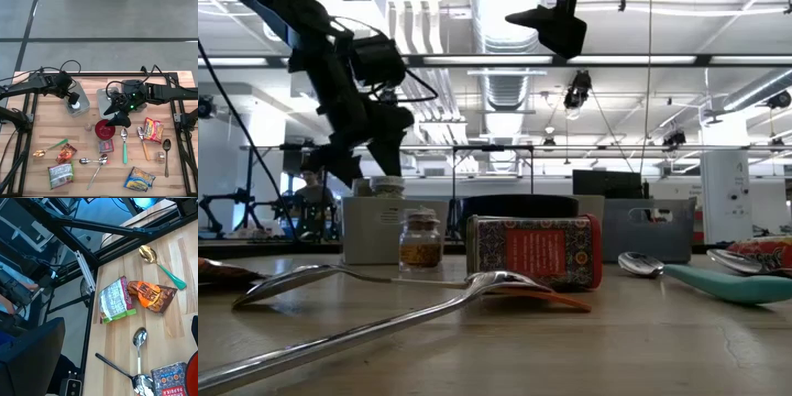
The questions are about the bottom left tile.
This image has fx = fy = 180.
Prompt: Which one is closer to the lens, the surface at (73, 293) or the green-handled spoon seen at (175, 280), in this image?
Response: I'd say the green-handled spoon seen at (175, 280).

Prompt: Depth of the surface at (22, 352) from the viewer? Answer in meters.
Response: I'd say 0.07 metres.

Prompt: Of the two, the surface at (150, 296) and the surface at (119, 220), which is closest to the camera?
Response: That would be the surface at (150, 296).

